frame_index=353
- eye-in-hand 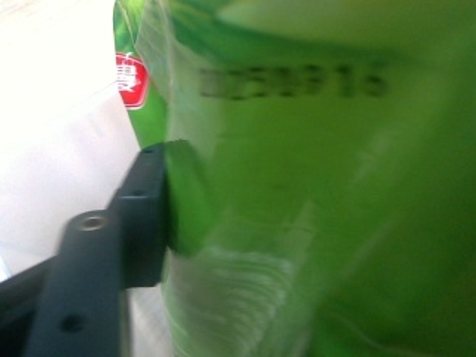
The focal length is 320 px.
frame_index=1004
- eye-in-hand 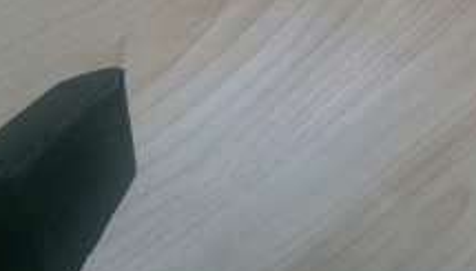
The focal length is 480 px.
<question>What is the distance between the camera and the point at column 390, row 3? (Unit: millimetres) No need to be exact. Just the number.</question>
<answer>198</answer>
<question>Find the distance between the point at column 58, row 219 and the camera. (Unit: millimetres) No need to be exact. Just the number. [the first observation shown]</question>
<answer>178</answer>
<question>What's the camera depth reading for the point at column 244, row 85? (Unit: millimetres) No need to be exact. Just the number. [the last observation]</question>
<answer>181</answer>
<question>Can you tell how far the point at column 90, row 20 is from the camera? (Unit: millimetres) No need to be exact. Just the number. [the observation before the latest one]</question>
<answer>244</answer>
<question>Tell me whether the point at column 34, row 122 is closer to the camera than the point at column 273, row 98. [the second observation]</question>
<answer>yep</answer>
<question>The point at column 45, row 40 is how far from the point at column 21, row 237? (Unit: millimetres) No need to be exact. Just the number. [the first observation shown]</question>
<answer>151</answer>
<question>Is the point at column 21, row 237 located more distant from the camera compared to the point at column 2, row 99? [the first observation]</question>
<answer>nope</answer>
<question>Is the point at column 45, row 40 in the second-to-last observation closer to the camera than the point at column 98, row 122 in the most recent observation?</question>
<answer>nope</answer>
